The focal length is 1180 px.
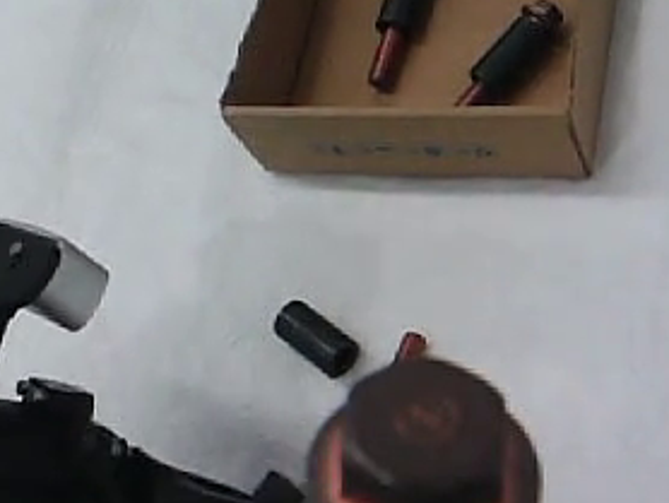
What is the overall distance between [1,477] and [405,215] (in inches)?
8.72

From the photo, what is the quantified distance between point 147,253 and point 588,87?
0.219 meters

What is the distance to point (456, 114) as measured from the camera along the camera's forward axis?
1.529 feet

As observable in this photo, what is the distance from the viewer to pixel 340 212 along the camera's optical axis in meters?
0.533

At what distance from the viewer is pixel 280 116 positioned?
49.7 centimetres

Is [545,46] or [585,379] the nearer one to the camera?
[585,379]

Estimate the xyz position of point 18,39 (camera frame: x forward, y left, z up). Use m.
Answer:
(0.651, 0.171, 0.115)

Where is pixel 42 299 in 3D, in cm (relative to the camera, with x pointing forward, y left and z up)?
(35.6, 8.6, -1.4)

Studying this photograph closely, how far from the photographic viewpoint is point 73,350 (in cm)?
55.0

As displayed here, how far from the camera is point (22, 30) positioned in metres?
0.654

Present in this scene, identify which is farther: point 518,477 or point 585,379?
point 585,379

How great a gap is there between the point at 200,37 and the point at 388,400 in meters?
0.537

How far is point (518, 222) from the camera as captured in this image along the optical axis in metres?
0.499

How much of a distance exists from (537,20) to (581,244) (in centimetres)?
10.3

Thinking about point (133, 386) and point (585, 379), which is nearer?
point (585, 379)

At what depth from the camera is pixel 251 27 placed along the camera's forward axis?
529 millimetres

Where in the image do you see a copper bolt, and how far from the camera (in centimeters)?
(419, 458), 8.5 centimeters

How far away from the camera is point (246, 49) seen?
52.4 centimetres
